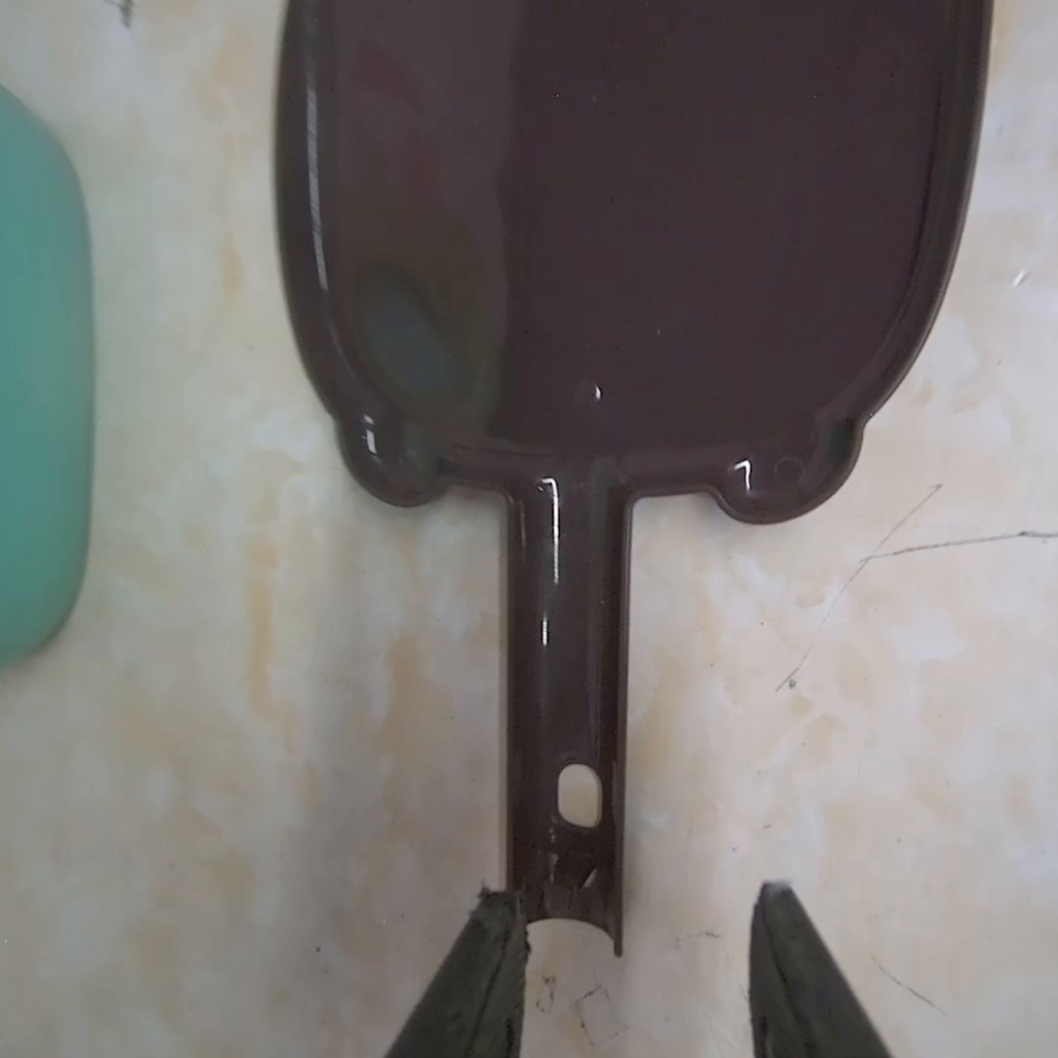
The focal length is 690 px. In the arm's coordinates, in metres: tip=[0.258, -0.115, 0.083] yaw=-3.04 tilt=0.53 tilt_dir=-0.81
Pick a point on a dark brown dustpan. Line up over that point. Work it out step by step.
Dark brown dustpan: pixel (646, 221)
Spot straight below the gripper: (729, 750)
Gap right in the image ≈ -0.020 m
Gap up in the image ≈ 0.119 m
Image right, in the arm's axes = (cos(yaw), sin(yaw)) = (cos(-3.04), sin(-3.04)) = (-0.995, -0.101)
Image up, in the arm's axes = (-sin(yaw), cos(yaw)) = (0.101, -0.995)
Move = gap right × image right + gap up × image up = -0.020 × (-0.995, -0.101) + 0.119 × (0.101, -0.995) = (0.032, -0.116) m
New position = tip + move = (0.258, -0.115) + (0.032, -0.116) = (0.290, -0.231) m
Distance to move = √(0.032² + (-0.116)²) = 0.120 m
Already lined up (within 0.02 m)? 0.120 ≥ 0.02, so no
